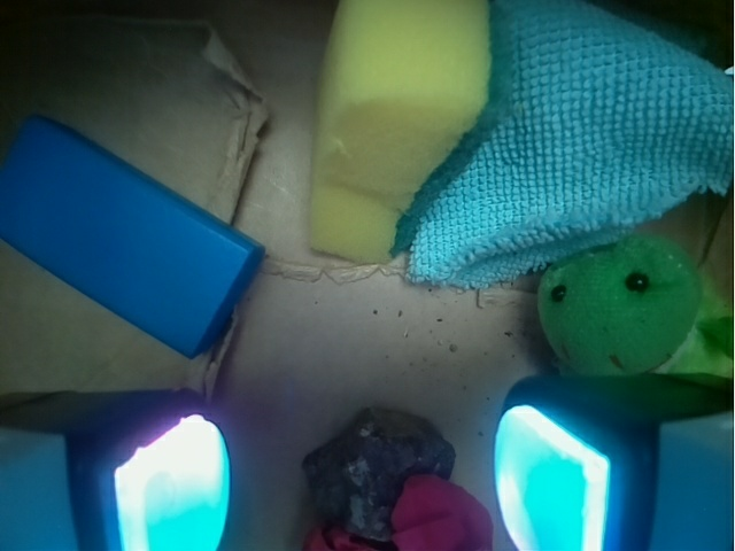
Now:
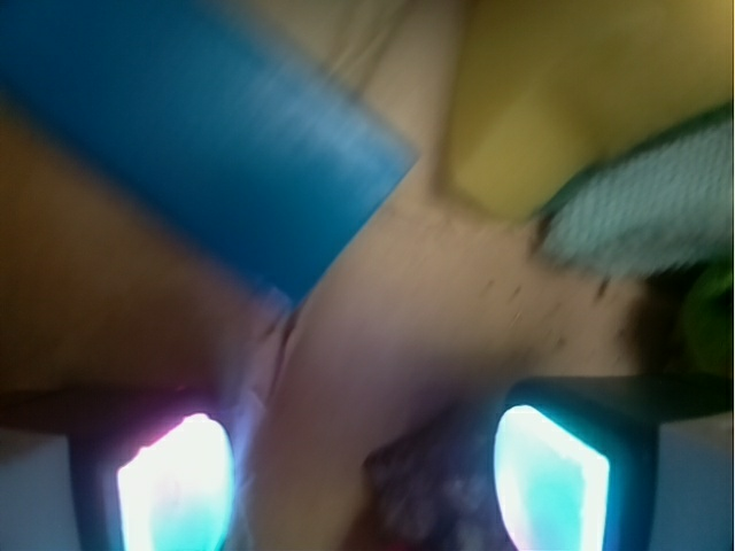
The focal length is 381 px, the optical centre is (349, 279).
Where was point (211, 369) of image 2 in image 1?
[207, 391]
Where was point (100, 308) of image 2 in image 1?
[133, 356]
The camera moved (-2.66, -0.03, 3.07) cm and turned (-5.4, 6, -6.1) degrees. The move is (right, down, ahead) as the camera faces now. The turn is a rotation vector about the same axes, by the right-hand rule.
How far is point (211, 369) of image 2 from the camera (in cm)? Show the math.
In image 1: (207, 391)
Lens distortion: small
With the camera's turn undone = (207, 391) rotated by (5.4, -6, 6.1) degrees = (154, 339)
Parallax in x = 154 − 211 = -57 px
Pixels from centre = 154 − 349 = -195 px
Depth = (focal length × move right − pixels from centre × move ahead) ÷ parallax = (381 × (-2.66) − (-195) × 3.07) ÷ (-57) = (-1013.46 − (-598.65)) ÷ (-57) = -414.81 ÷ (-57) = 7.3 cm
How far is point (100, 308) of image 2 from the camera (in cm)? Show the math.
In image 1: (133, 356)
Lens distortion: too large to triangulate
Estimated depth ≈ 6.4 cm
